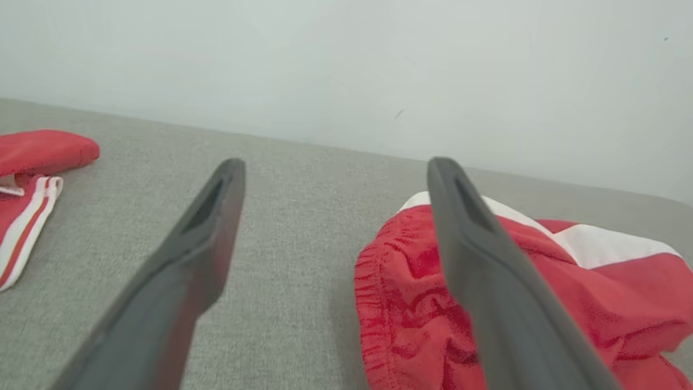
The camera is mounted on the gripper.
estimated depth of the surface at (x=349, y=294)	287 mm
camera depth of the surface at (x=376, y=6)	569 mm
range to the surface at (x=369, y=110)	641 mm
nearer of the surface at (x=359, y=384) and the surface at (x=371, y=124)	The surface at (x=359, y=384)
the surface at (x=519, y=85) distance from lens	665 mm
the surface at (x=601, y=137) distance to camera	742 mm
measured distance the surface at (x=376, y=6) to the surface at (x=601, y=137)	443 mm
